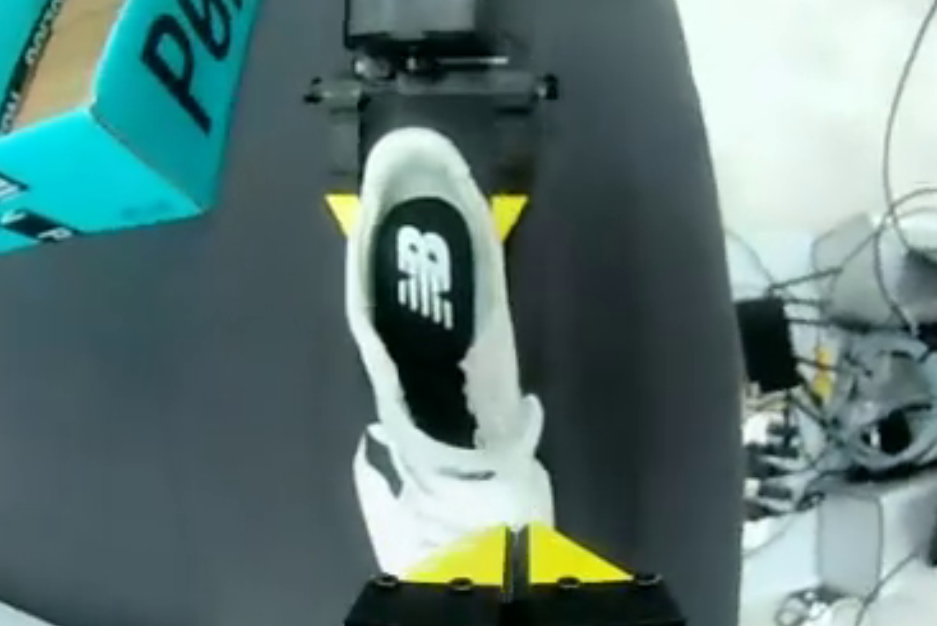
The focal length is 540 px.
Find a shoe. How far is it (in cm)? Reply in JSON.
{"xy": [427, 313], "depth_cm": 30.5}
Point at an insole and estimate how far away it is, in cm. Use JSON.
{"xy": [422, 249], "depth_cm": 30.9}
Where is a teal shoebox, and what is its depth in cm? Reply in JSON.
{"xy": [144, 14], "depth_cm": 21.8}
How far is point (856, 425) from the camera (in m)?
0.962
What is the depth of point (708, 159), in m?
0.384
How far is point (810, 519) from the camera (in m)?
0.971
